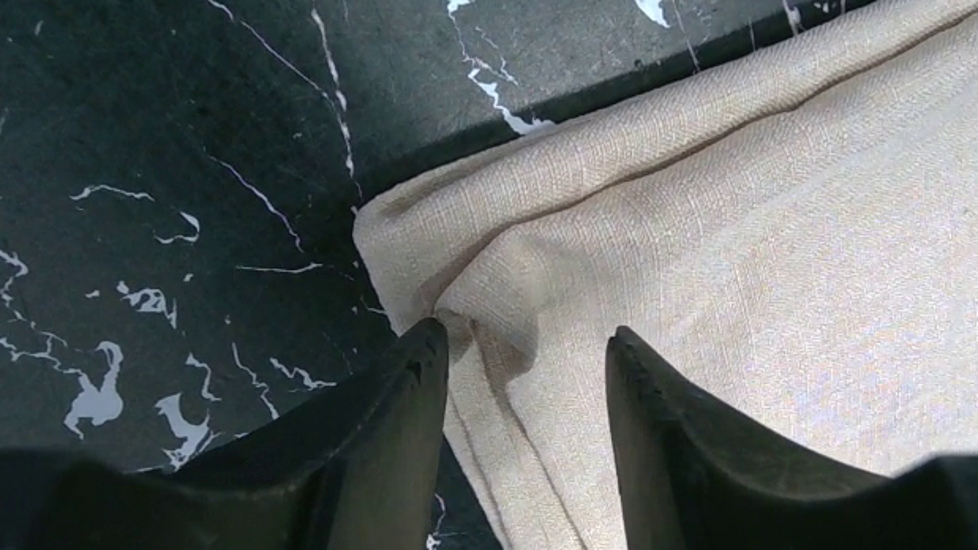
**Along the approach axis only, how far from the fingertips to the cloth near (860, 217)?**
About 51 millimeters.

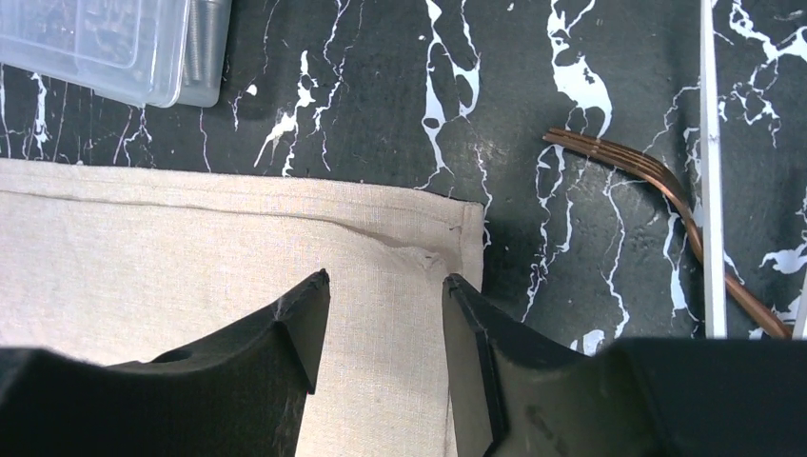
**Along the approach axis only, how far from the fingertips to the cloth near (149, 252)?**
About 70 millimeters.

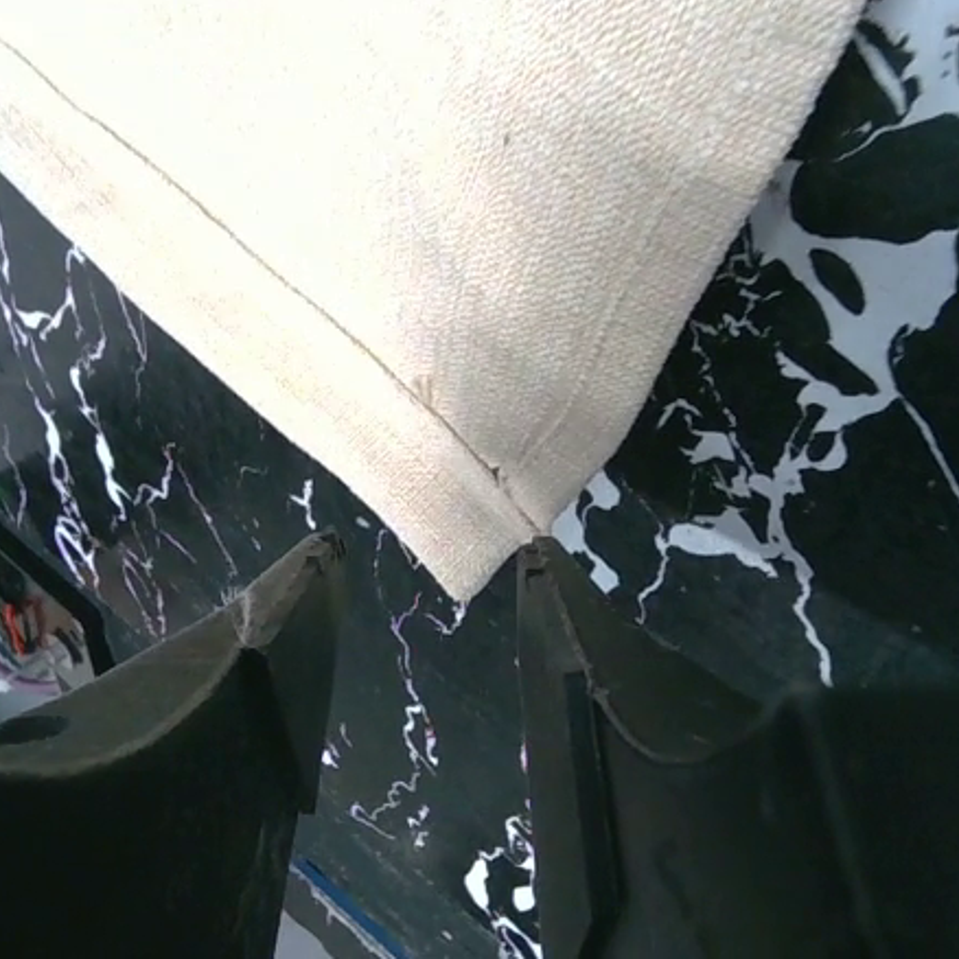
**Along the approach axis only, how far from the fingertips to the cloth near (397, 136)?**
About 54 millimeters.

